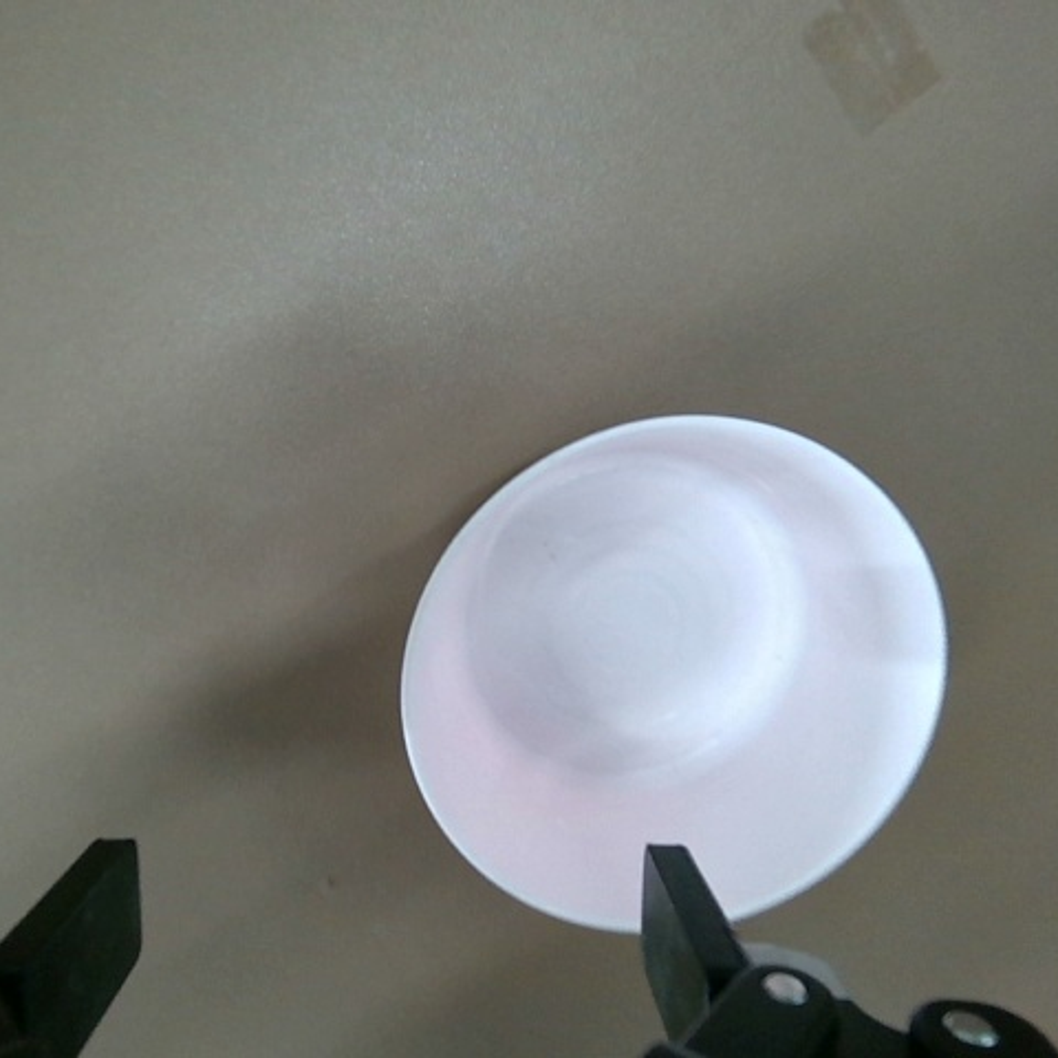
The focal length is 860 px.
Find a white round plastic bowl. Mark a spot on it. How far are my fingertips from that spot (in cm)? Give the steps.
Where the fingertips would meet: at (394, 861), depth ~ 16.4 cm
White round plastic bowl: at (677, 638), depth ~ 22.1 cm
Ahead = object depth - fingertip depth = 22.1 - 16.4 = 5.7 cm
Right of the fingertips ~ 7.0 cm
Down from the fingertips ~ -3.6 cm
Total distance = sqrt(ahead**2 + right**2 + down**2) = sqrt(5.7**2 + 7.0**2 + (-3.6)**2) = 9.7 cm
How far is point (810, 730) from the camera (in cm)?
21.6
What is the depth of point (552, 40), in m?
0.187
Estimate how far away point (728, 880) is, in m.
0.215
